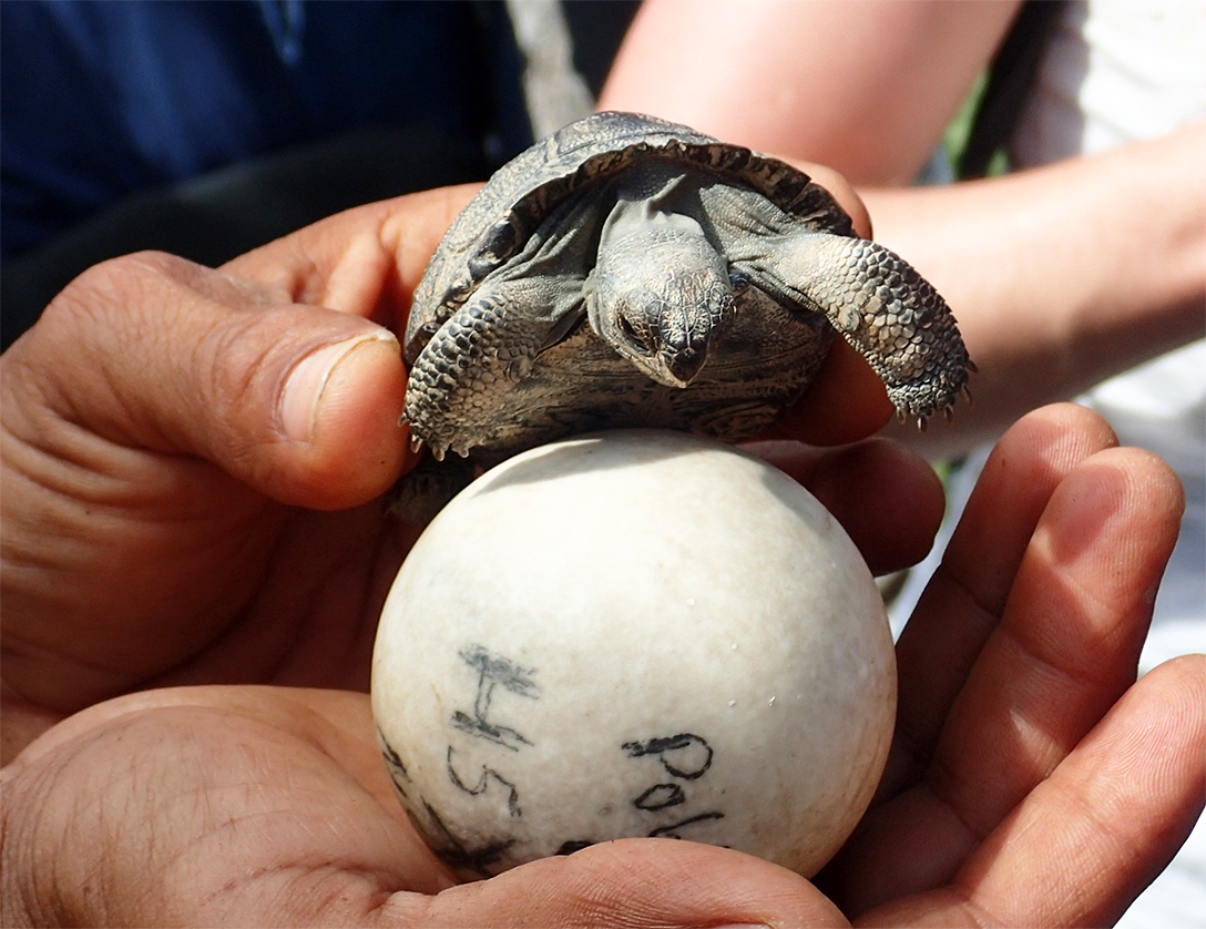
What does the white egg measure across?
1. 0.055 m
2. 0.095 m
1
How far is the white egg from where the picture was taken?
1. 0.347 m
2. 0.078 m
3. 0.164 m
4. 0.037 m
3
